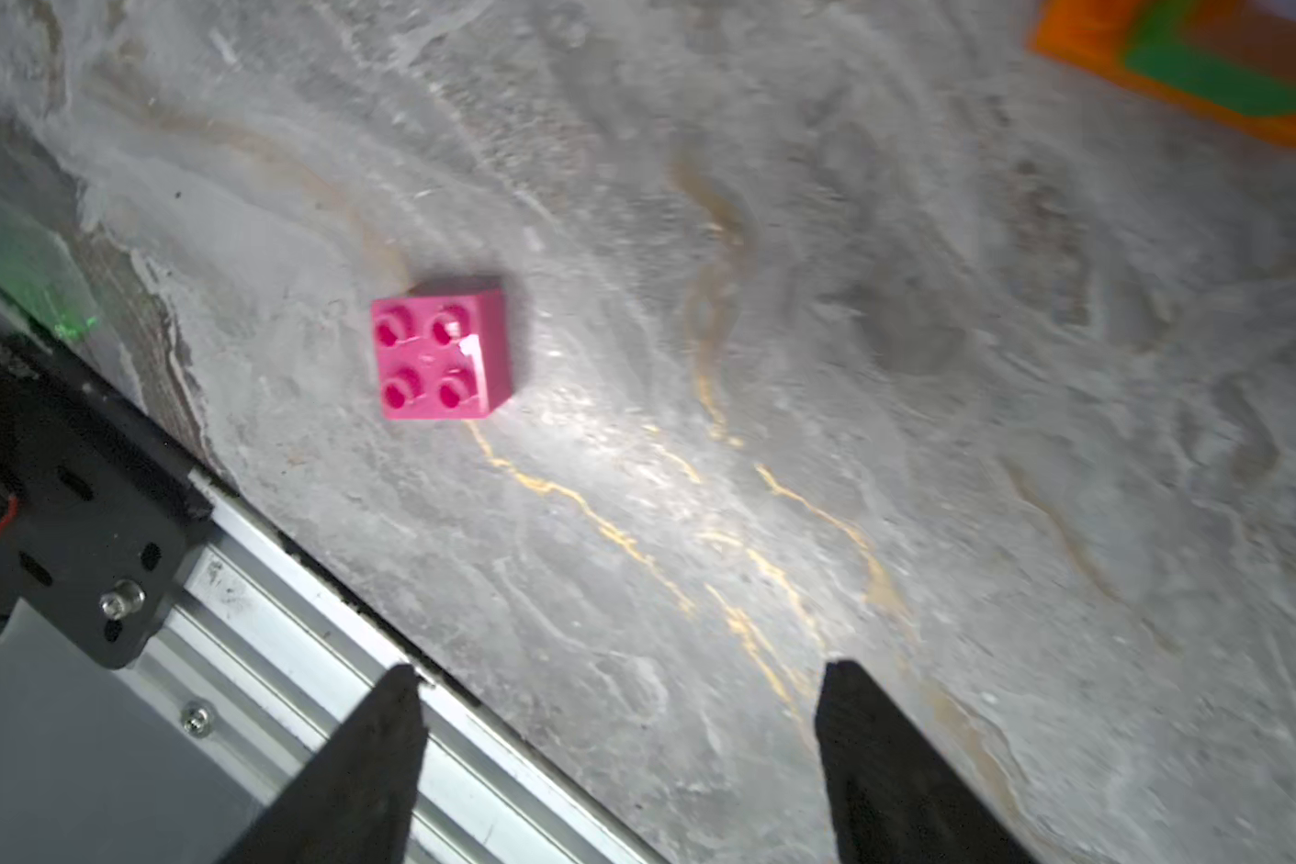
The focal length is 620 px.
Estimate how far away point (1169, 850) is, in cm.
17.2
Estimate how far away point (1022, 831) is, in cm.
17.9
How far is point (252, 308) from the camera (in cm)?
19.7
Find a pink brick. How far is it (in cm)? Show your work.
Pixel: (437, 335)
Opposite edges: (376, 362), (507, 352)
Apparent span = sqrt((507 - 376)^2 + (362 - 352)^2) = 131 px
Actual span: about 3.5 cm
Depth = focal length * actual span / apparent span = 620 * 3.5 / 131 = 16.6 cm
